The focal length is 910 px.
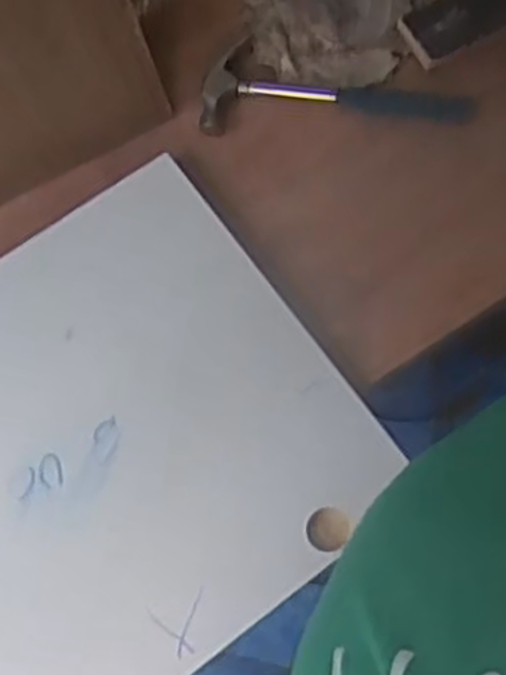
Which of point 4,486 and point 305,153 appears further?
point 305,153

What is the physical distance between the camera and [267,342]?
810 mm

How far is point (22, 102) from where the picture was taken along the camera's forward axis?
2.663ft

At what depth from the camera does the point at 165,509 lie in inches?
31.05

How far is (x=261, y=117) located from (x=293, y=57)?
6.7 cm

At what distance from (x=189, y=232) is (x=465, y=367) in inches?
27.61

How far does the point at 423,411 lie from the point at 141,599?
734mm

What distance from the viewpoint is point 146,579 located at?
30.17 inches

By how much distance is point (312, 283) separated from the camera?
2.755ft

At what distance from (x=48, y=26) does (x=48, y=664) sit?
0.513 metres

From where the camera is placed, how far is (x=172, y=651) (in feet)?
2.447

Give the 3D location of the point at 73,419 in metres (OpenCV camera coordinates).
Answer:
(-0.150, 0.068, 0.795)

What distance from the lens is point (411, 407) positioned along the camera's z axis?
139.6 centimetres

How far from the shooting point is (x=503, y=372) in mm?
1407

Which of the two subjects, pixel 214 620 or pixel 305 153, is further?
pixel 305 153

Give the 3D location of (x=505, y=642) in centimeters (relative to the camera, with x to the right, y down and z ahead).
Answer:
(7.1, 8.6, 25.5)

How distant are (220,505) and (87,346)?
0.582ft

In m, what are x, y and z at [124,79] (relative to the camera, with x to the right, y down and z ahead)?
(-0.115, -0.234, 0.834)

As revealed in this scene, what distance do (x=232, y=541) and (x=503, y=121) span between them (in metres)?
0.465

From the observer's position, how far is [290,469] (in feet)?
2.594
